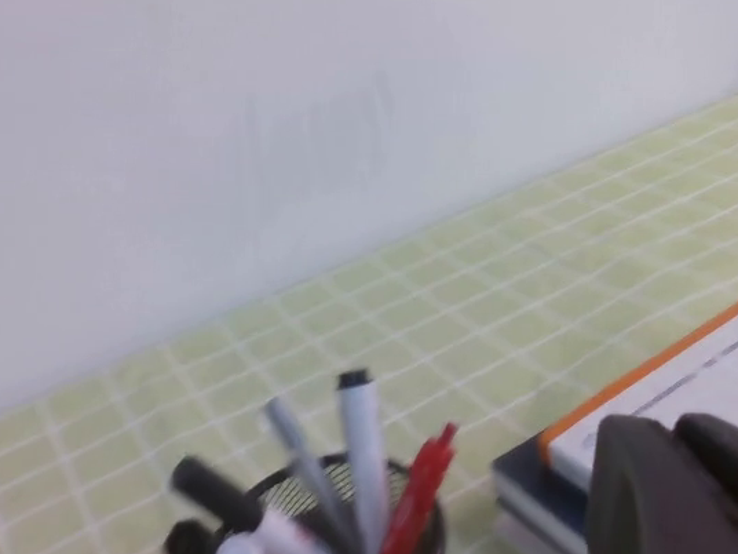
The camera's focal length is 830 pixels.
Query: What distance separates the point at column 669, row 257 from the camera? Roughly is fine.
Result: 63 centimeters.
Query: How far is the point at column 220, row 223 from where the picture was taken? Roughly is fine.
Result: 66 centimeters.
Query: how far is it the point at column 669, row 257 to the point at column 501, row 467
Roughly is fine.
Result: 29 centimeters.
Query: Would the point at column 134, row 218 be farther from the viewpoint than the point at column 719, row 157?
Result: No.
